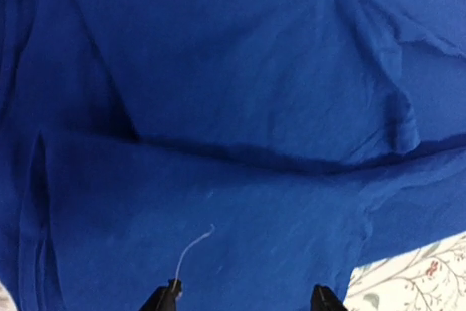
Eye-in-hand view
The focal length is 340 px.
Query: The bare floral table cover near [433, 304] doesn't move. Which way, right or left, does the blue cloth near [291, 72] need to travel in the image to reach it?
Result: Right.
Query: Tell me whether the blue cloth near [291, 72] needs to go down or up in the image to reach the bare floral table cover near [433, 304].
Result: Down.
Query: Does pushing the gripper 22 centimetres ahead make its fingertips undershoot the bare floral table cover near [433, 304]?
Result: Nope.
Query: would the gripper's fingertips end up beyond the blue cloth near [291, 72] after going 5 centimetres forward?
Result: Nope.
